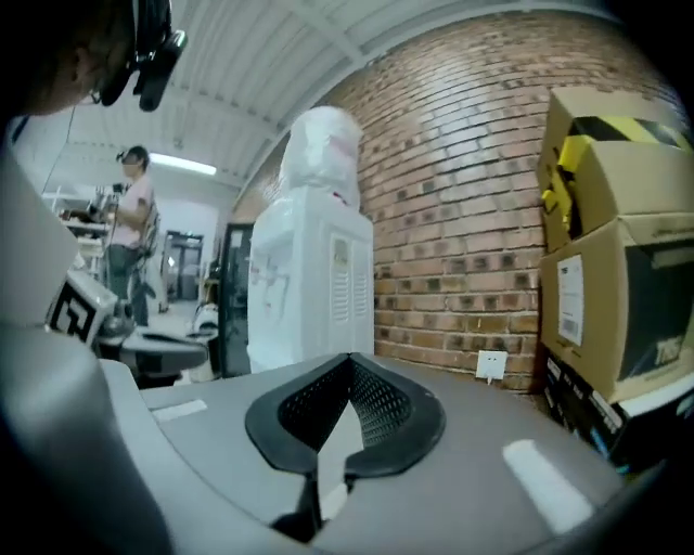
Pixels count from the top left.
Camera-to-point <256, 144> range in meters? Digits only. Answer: 2.178
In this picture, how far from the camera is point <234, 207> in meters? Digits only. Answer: 3.284
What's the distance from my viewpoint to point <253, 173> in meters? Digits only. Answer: 2.473
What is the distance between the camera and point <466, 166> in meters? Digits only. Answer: 0.437
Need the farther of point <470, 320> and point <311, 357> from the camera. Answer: point <470, 320>
